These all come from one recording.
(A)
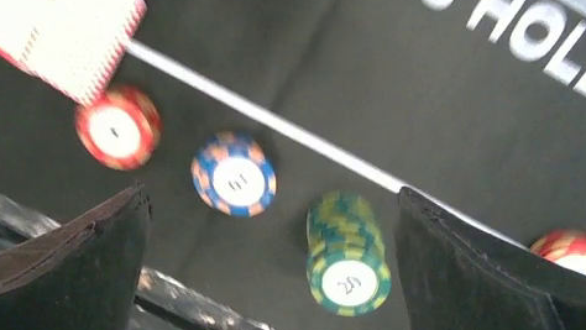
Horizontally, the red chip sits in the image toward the left.
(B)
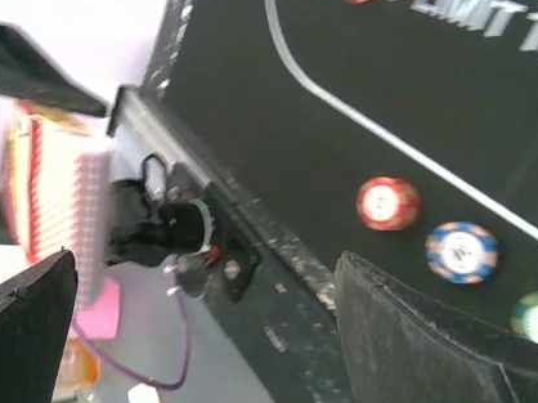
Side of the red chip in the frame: right.
